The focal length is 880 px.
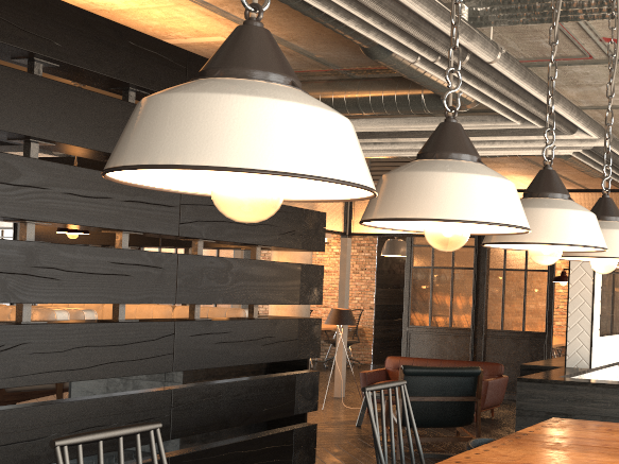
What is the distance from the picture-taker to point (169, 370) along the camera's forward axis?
5.37 meters

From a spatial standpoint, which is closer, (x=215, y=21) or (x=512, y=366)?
(x=215, y=21)

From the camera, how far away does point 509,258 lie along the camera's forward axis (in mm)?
11772

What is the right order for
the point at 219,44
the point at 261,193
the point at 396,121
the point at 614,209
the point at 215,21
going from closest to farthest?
the point at 261,193 → the point at 614,209 → the point at 215,21 → the point at 219,44 → the point at 396,121

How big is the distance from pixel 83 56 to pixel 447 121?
3.35 metres

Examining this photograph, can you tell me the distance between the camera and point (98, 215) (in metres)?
4.96

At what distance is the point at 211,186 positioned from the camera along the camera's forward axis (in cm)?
130

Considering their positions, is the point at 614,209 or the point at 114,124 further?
the point at 114,124

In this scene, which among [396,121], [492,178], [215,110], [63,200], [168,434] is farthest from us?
[396,121]

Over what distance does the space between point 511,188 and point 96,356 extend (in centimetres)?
354

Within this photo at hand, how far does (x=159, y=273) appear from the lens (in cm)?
531

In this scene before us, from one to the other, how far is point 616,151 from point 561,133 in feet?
2.80

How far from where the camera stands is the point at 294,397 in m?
6.38

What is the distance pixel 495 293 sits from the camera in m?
11.8

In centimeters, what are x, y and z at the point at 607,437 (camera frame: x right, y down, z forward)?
(130, 92, 374)

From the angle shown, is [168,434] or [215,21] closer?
[168,434]

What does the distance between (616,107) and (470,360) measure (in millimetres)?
4399

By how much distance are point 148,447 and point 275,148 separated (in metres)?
4.43

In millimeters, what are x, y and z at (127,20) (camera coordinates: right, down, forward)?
(-1106, -1353, 6362)

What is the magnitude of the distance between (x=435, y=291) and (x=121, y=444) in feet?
32.9

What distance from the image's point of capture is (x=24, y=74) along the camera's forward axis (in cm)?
461

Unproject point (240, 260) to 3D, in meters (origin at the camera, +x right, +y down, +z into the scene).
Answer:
(-0.40, 0.18, 5.89)

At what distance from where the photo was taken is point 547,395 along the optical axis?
6.04 metres
